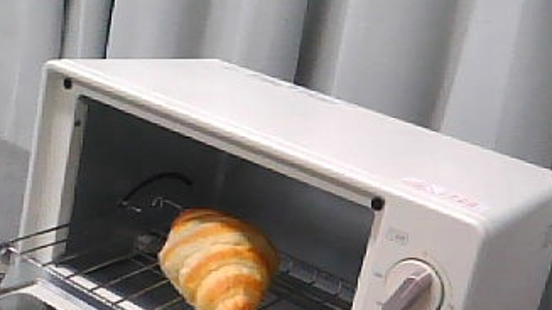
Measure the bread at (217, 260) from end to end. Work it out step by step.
Actual size ≈ 7.2 cm
Endpoints: (193, 306), (239, 220)
Size in the image = √((239 - 193)² + (306 - 220)²) = 98 px
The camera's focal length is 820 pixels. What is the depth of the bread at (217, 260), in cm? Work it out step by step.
Distance = focal length × actual size / size in the image = 820 × 7.2 / 98 = 60.2 cm
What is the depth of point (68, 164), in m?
0.646
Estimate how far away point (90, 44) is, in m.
0.987
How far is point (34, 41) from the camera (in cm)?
101.5
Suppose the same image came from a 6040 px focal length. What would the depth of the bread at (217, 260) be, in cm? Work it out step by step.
Distance = focal length × actual size / size in the image = 6040 × 7.2 / 98 = 443.8 cm
